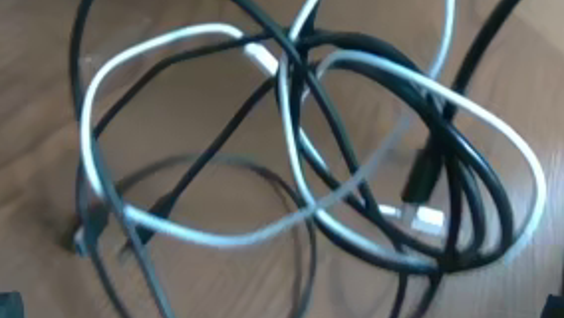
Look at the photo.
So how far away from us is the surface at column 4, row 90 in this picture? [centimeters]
roughly 41.7 cm
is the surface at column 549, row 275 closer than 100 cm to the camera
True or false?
true
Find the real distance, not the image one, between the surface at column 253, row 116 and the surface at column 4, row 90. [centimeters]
roughly 18.5 cm
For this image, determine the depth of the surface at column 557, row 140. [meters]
roughly 0.725 m
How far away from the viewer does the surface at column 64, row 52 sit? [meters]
roughly 0.456 m
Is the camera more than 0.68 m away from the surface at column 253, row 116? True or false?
false
